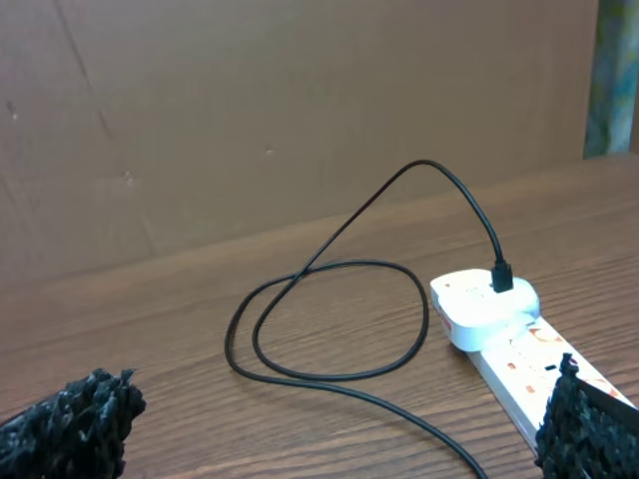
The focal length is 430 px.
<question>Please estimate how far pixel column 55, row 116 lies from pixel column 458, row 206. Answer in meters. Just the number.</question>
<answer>0.530</answer>
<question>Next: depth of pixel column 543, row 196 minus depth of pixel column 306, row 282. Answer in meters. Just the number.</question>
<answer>0.075</answer>
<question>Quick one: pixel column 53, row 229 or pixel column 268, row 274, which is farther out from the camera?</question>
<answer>pixel column 53, row 229</answer>
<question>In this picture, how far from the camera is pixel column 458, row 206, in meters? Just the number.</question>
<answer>0.580</answer>
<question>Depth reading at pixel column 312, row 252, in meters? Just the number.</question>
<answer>0.550</answer>
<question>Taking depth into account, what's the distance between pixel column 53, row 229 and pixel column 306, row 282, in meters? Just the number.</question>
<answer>0.375</answer>
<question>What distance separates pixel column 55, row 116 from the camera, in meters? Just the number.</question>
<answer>0.549</answer>
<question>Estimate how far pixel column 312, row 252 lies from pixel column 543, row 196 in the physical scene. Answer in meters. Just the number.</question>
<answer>0.318</answer>
